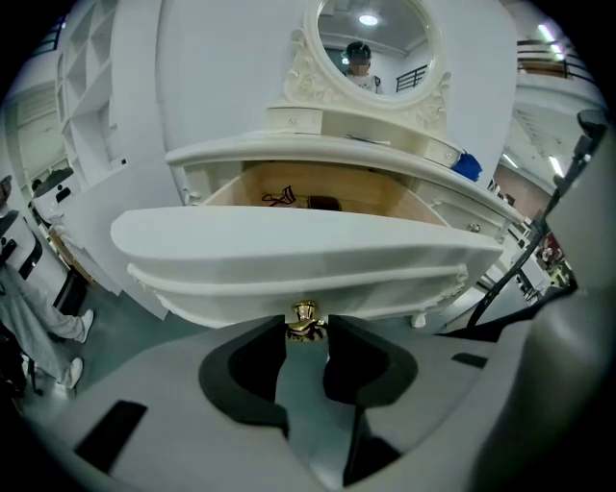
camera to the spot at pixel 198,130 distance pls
466 millimetres

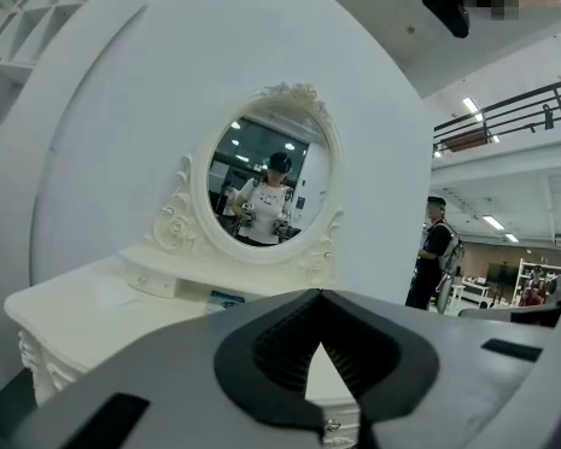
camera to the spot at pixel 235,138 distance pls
628 millimetres

